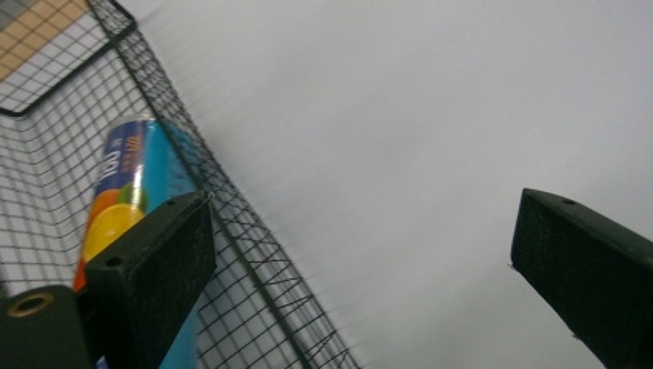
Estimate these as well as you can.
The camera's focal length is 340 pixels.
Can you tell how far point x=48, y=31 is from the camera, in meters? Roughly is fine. Approximately 0.33 meters
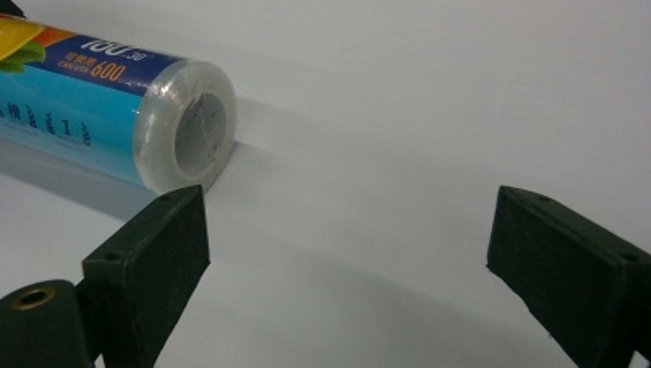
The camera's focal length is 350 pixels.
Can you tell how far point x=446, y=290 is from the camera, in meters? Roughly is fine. Approximately 0.16 meters
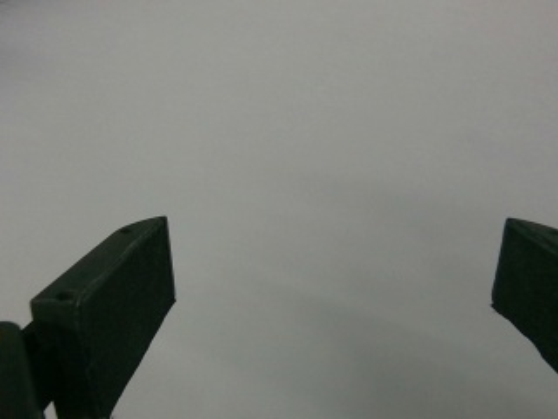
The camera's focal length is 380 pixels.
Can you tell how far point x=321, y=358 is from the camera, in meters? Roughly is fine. Approximately 0.15 meters
